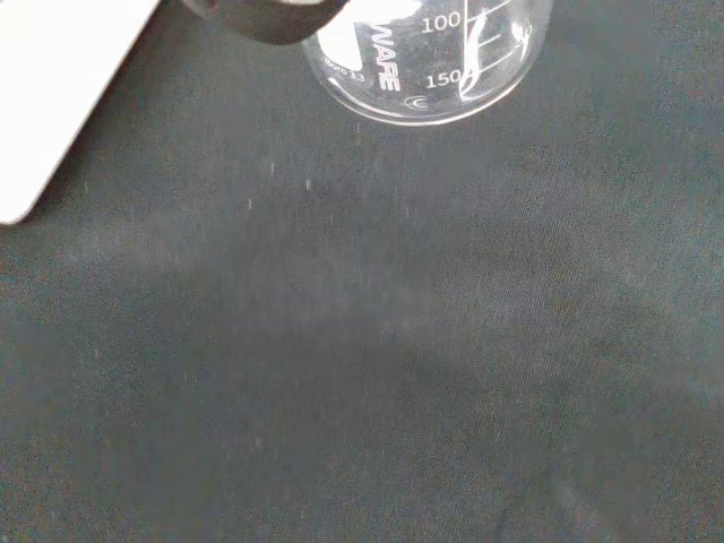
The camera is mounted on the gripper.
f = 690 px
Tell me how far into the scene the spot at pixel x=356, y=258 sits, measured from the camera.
I'd estimate 22.2 cm.
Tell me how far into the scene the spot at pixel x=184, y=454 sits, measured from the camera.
I'd estimate 19.9 cm.
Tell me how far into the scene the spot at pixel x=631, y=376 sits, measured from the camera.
I'd estimate 19.4 cm.
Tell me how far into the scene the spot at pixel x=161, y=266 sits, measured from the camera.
I'd estimate 23.1 cm.
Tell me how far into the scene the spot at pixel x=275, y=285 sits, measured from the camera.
I'd estimate 22.2 cm.
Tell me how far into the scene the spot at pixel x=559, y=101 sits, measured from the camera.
I'd estimate 24.1 cm.
